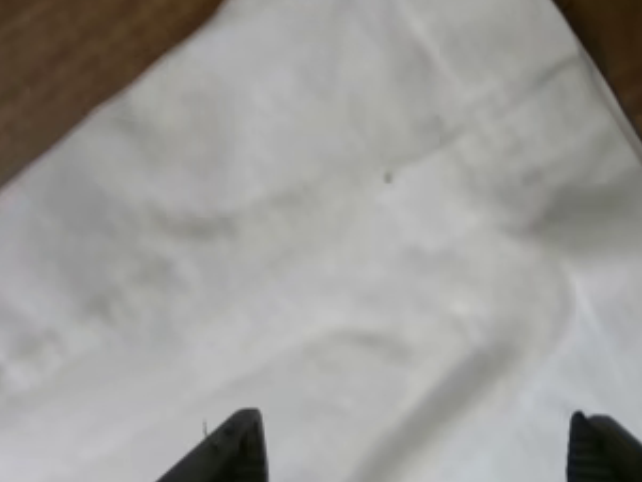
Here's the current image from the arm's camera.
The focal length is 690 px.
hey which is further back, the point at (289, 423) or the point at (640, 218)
the point at (289, 423)

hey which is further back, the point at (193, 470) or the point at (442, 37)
the point at (442, 37)

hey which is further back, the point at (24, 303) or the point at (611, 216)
the point at (24, 303)

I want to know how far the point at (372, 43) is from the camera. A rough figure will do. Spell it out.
one hundred forty-six millimetres

